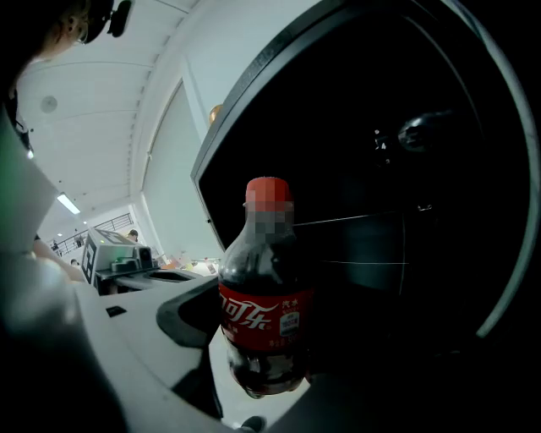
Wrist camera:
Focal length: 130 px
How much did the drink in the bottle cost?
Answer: Can't tell from the photo
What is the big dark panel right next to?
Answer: The bottle with the red cap
From the camera, how far is the bottle at pixel (266,314), in cm? Roughly is fine. Say it as you would aloud.
Answer: Six centimetres.
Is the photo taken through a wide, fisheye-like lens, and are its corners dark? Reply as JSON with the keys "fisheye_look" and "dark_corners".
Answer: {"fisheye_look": true, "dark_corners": true}
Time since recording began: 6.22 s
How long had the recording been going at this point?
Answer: 6.22 s
Distance between the bottle at pixel (266,314) and the spot at pixel (253,210) please
(in cm) Roughly is fine. Say it as you would aloud.
Answer: Six centimetres.
